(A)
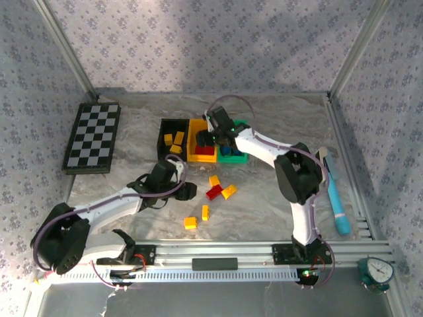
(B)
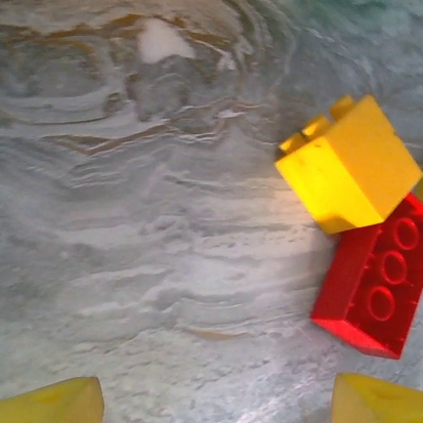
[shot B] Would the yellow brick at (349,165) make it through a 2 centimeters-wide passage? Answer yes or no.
no

